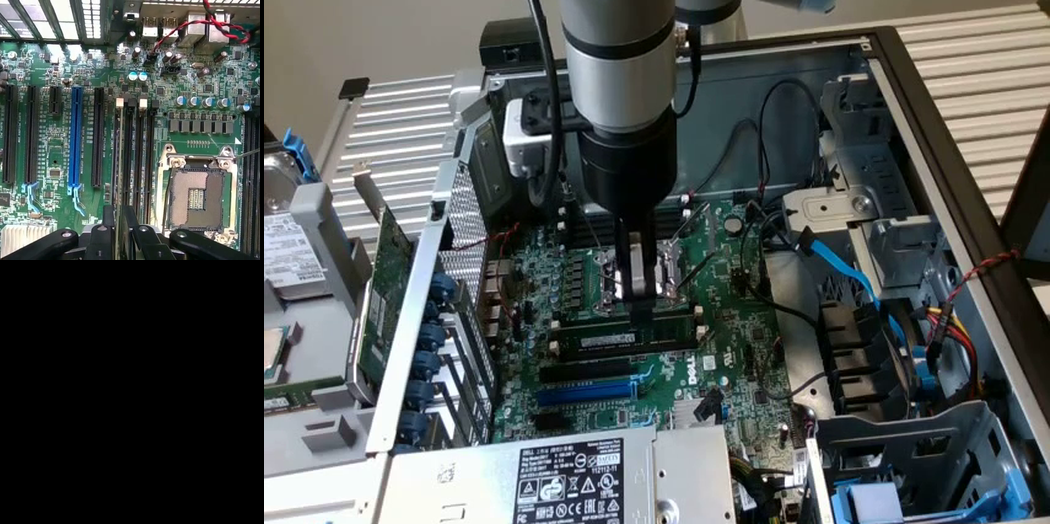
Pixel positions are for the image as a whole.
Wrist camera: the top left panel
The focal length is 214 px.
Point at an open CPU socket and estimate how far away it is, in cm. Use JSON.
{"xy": [197, 194], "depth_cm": 20.0}
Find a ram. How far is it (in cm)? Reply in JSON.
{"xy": [117, 162], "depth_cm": 20.1}
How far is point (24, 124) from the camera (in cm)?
20.1
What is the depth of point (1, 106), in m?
0.20
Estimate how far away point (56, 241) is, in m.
0.10
